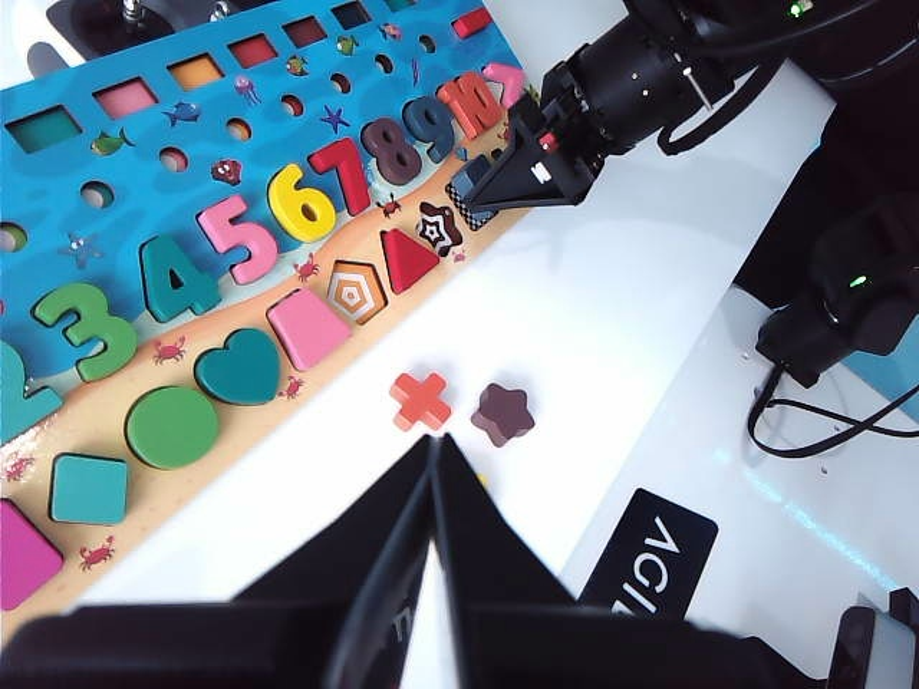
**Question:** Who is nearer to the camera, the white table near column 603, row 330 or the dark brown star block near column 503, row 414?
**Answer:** The nearer one is the dark brown star block.

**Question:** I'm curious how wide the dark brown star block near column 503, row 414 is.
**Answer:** Around 3.8 centimeters across.

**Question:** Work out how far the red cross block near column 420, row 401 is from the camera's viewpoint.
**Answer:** It's about 38.9 centimeters away.

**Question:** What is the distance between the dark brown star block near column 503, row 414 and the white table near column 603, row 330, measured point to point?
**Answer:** 13.6 centimeters or so.

